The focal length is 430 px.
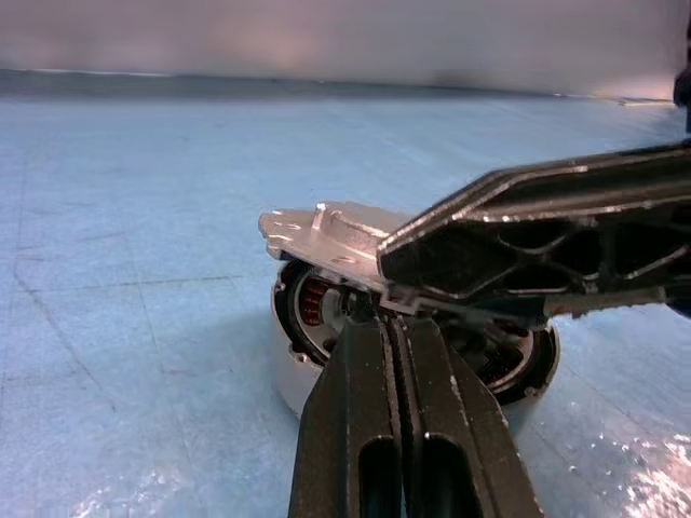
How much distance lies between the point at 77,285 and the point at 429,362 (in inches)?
6.70

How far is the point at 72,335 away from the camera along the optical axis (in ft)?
0.516

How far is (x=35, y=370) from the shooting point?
142 millimetres

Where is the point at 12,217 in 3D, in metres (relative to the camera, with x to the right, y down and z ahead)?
(-0.177, -0.025, 0.220)

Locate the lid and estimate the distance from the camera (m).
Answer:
[323, 232], 0.120 m

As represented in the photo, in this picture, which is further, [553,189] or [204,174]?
[204,174]

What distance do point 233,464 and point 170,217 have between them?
0.519 ft

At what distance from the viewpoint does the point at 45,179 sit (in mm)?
261

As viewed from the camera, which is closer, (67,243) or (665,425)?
(665,425)

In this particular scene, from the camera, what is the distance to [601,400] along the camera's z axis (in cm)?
17.0

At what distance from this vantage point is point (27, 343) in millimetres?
151

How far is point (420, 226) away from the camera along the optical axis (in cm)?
7.9

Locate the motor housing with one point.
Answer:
[297, 378]

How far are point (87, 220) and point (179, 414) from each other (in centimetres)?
14.4

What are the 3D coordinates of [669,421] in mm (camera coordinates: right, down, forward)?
(129, 63, 167)

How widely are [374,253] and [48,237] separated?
0.187 m

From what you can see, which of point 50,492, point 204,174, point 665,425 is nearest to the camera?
point 50,492

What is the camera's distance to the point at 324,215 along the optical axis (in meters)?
0.123

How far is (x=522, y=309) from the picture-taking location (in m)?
0.080
